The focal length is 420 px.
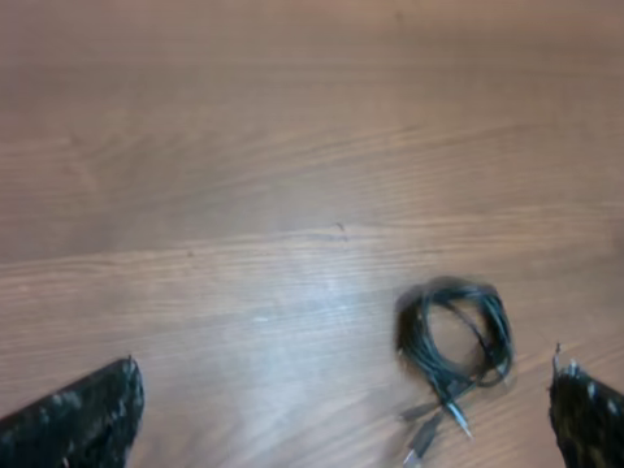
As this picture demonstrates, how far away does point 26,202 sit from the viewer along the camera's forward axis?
1.302ft

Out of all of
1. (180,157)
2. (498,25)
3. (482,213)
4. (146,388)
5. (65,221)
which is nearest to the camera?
(146,388)

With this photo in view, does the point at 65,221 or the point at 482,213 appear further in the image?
the point at 482,213

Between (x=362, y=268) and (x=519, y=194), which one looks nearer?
(x=362, y=268)

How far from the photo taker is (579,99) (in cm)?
57.5

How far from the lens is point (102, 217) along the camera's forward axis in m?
0.403

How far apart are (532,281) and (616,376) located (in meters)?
0.136

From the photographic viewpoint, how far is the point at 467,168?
0.495 metres

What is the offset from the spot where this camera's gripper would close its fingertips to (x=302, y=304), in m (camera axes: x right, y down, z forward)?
(-0.017, 0.033, 0.308)

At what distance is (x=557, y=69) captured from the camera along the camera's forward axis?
58.9cm

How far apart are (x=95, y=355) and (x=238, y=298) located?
0.399ft

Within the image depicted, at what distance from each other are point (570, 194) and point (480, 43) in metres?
0.248

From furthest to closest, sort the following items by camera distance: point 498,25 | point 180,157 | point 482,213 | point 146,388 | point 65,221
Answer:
point 498,25 > point 482,213 > point 180,157 > point 65,221 > point 146,388

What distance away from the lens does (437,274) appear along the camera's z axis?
437mm

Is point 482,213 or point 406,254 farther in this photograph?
point 482,213

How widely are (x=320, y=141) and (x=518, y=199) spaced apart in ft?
0.815

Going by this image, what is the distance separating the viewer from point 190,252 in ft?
1.326

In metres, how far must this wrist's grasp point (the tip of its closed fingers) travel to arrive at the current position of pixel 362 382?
0.311

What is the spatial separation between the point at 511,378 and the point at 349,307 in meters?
0.182

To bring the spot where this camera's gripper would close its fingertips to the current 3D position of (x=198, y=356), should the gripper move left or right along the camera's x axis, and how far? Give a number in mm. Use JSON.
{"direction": "left", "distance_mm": 105}

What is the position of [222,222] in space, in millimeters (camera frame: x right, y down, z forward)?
(-85, -11, 419)

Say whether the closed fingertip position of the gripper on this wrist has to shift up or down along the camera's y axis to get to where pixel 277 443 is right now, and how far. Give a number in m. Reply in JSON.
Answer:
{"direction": "down", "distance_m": 0.142}

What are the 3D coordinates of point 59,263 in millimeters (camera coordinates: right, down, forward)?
(-216, 25, 383)

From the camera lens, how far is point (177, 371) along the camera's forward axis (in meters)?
0.366

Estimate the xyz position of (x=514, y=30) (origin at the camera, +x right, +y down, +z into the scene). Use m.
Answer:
(0.303, -0.305, 0.603)

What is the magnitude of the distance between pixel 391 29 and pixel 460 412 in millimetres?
476

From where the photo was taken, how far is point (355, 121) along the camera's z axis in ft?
1.612
